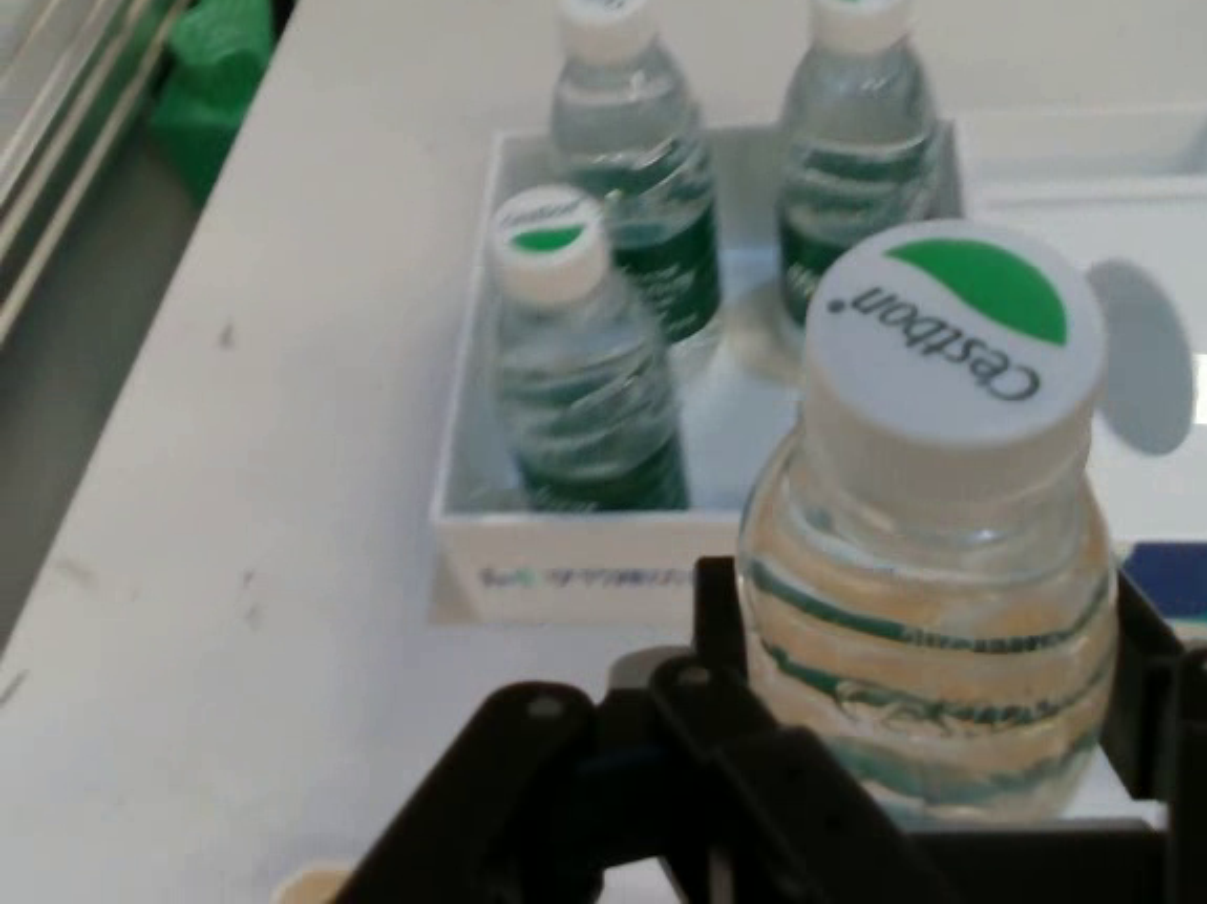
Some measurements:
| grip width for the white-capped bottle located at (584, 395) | 53 mm |
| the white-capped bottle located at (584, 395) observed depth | 387 mm |
